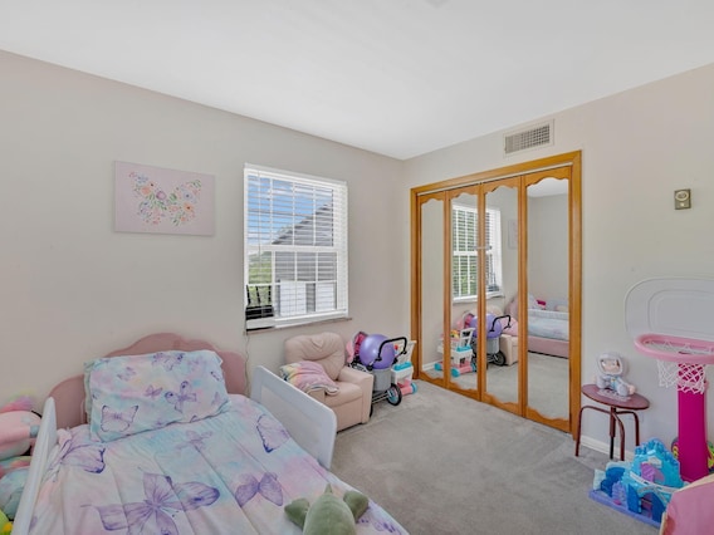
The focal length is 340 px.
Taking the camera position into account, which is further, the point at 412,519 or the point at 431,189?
the point at 431,189

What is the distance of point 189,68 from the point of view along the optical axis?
7.23 feet

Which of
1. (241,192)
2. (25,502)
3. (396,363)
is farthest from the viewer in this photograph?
(396,363)

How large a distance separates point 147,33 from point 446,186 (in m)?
2.85

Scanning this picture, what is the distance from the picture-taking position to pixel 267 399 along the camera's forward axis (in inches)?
94.4

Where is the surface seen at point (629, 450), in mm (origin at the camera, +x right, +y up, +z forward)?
(1950, -1308, 2402)

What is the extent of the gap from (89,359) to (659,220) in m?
3.95

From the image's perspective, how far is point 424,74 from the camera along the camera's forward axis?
229 cm

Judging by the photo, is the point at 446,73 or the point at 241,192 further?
the point at 241,192

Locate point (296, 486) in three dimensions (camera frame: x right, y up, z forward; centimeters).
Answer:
(-26, -95, 148)

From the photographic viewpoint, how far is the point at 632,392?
7.70 ft

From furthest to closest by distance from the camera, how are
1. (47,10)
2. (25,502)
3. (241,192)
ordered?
(241,192), (47,10), (25,502)

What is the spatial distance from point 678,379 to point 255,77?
328 centimetres

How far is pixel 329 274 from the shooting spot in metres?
3.58

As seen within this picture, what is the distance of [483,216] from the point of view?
3.41 m

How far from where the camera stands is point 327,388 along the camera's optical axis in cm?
268

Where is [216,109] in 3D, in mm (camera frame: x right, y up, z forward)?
(-1132, 1279, 2767)

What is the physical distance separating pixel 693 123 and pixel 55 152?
13.4ft

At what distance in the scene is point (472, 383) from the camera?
3.56 meters

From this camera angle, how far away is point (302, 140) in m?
3.27

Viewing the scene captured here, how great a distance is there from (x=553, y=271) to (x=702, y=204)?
3.36 ft

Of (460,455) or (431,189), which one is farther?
(431,189)

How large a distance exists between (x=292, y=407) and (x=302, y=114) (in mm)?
2299
